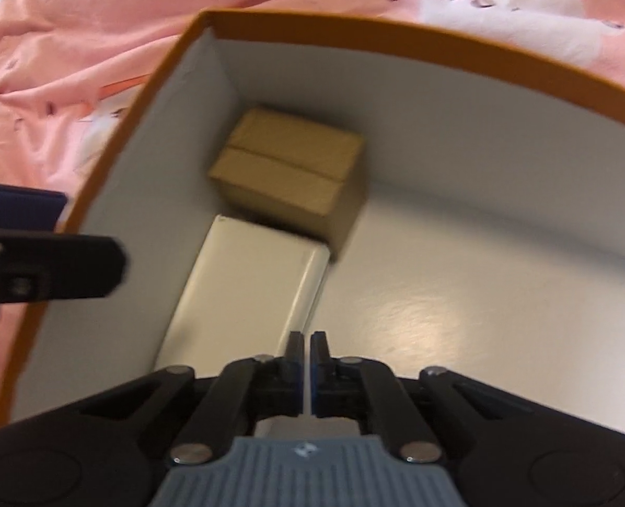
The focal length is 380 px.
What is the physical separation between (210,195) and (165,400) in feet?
0.417

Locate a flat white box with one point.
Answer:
[240,283]

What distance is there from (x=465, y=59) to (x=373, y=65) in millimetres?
35

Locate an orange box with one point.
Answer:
(417, 37)

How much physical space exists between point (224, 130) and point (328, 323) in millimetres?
109

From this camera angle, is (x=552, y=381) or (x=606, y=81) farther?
(x=552, y=381)

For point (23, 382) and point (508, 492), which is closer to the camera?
point (508, 492)

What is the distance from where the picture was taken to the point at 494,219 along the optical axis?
0.645 feet

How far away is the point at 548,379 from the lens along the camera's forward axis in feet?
0.555

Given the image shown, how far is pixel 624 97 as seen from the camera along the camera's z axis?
9.4cm

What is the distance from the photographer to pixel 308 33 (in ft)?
0.426

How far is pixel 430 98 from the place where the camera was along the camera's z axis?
0.140 meters

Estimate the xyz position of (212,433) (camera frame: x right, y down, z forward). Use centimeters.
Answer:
(-1.8, 3.2, 6.3)

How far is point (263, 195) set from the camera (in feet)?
0.553

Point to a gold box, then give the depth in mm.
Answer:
(292,173), 167 mm

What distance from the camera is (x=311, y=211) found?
0.162 metres

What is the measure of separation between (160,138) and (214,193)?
5.3 cm

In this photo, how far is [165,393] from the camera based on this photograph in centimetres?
7.8

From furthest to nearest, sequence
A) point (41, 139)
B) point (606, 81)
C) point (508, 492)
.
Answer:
point (41, 139) → point (606, 81) → point (508, 492)

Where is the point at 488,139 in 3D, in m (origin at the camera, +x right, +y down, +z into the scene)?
(0.074, -0.047, 0.147)
